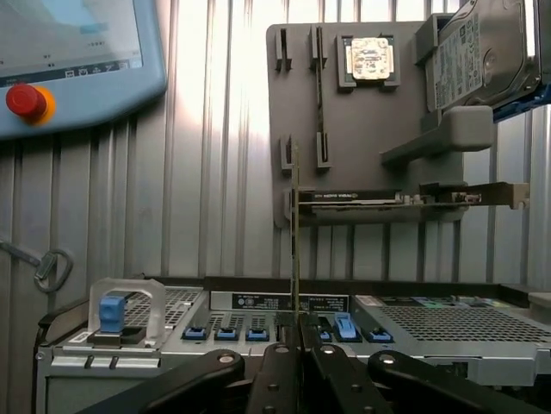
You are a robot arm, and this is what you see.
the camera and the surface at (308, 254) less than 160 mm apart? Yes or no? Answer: No
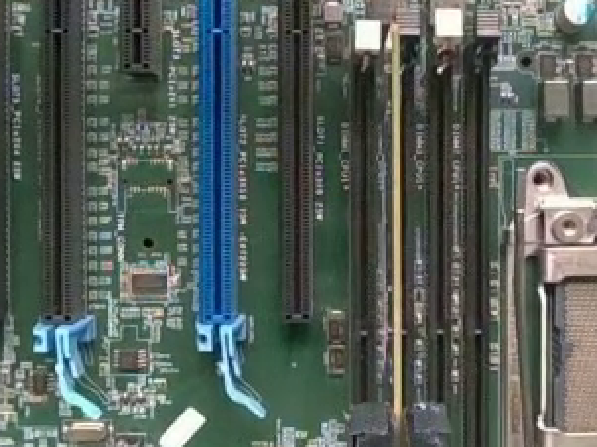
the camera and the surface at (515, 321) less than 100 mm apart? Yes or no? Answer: No
